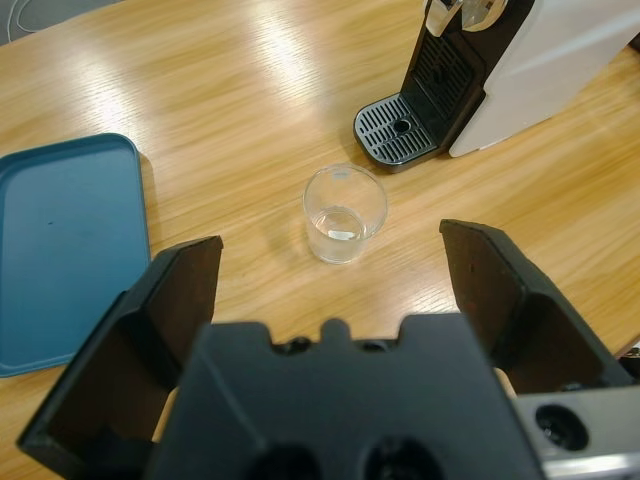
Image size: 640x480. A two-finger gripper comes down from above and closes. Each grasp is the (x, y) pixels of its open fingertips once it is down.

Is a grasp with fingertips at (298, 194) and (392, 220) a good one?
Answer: Yes

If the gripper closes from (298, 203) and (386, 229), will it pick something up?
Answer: Yes

